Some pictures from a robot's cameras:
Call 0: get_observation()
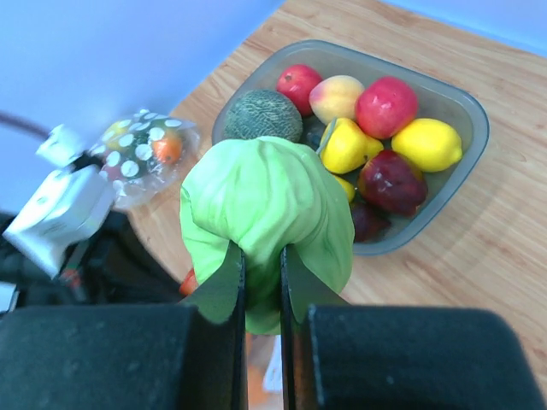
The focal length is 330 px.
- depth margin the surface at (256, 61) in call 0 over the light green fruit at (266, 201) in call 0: 550 millimeters
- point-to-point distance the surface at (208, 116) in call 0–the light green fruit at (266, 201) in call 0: 579 millimeters
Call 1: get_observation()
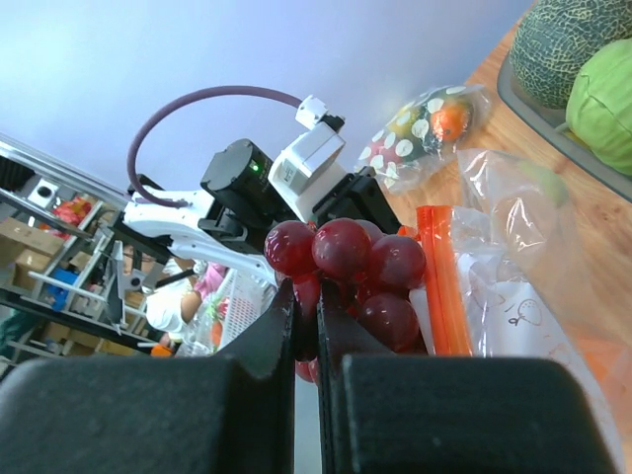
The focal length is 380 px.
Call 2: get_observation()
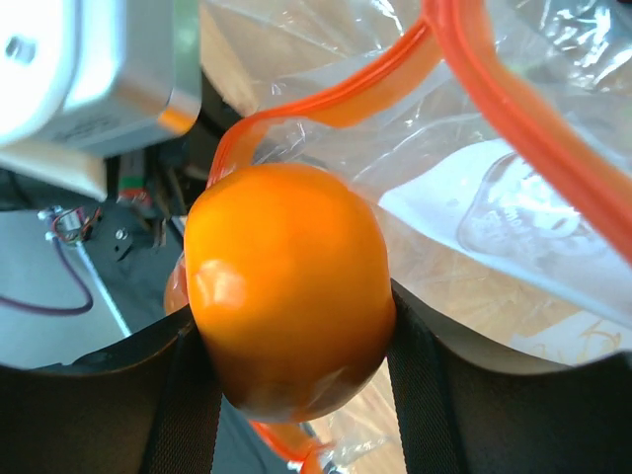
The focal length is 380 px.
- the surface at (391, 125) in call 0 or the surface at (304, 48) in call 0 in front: the surface at (391, 125) in call 0
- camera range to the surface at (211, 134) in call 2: 160 millimeters
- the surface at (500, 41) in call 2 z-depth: 236 millimeters
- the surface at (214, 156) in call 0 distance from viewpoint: 144 millimeters
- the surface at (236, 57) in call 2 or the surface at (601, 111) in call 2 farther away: the surface at (236, 57) in call 2
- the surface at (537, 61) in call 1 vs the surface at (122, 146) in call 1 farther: the surface at (122, 146) in call 1
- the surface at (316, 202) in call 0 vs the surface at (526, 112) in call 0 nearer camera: the surface at (316, 202) in call 0
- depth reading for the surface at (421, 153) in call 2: 266 millimeters
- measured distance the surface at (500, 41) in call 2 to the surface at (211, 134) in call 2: 194 millimeters
